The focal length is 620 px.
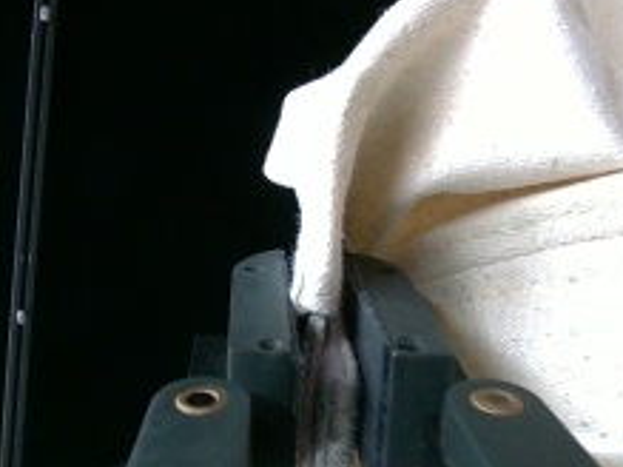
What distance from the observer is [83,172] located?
1152 mm

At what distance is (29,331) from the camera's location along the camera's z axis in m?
1.118

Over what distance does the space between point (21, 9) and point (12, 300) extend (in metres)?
0.521

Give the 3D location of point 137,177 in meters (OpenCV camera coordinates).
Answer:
(-0.344, -0.109, 1.202)

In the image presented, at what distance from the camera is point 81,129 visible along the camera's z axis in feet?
3.752

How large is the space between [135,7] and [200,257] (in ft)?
1.655

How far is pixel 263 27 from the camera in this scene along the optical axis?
4.274ft

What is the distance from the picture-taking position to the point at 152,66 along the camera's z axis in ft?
3.939

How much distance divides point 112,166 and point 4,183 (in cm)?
20.0

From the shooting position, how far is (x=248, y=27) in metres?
1.289

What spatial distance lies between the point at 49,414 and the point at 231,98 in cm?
73.0

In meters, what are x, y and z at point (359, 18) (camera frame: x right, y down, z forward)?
(0.103, -0.473, 1.403)

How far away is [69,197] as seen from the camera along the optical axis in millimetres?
1142

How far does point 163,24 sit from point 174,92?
131 mm

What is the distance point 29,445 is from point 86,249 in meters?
0.398

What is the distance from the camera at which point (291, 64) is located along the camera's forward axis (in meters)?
1.335

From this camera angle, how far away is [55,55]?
3.660 ft

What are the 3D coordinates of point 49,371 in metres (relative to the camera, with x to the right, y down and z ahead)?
(-0.507, 0.267, 1.143)
